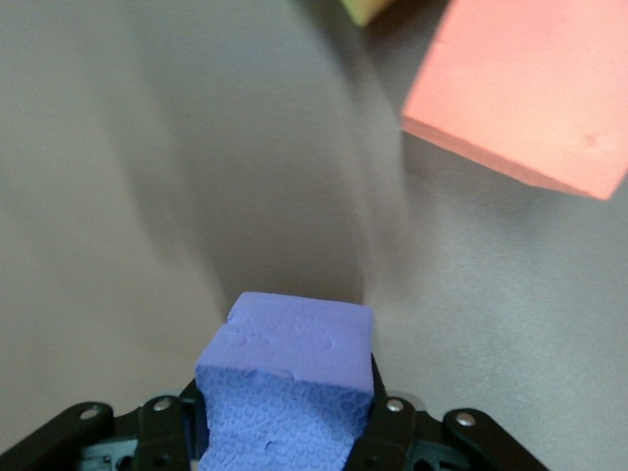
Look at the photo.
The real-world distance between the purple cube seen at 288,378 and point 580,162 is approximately 0.102 m.
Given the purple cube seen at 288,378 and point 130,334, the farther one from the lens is point 130,334.
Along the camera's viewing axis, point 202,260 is 0.195 m out.
